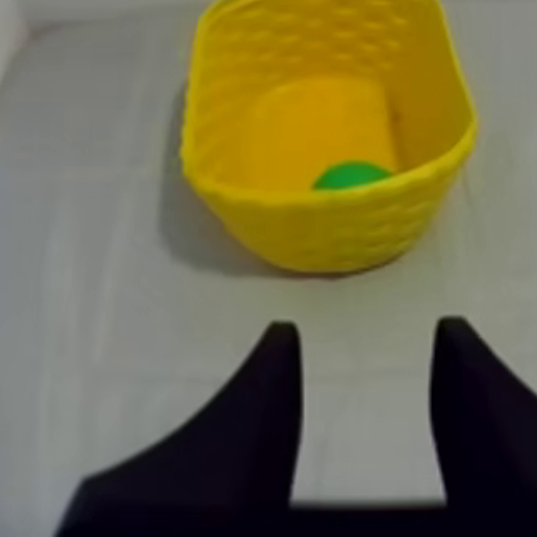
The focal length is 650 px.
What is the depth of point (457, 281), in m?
0.48
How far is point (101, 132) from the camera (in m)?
0.58
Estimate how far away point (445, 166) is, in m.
0.39
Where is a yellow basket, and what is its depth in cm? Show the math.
Pixel: (332, 230)
Endpoints: (183, 122), (477, 122)
Size in the image = 477 - 183 = 294 px
Physical size ≈ 19.8 cm
Depth = focal length · physical size / size in the image = 650 · 19.8 / 294 = 43.8 cm
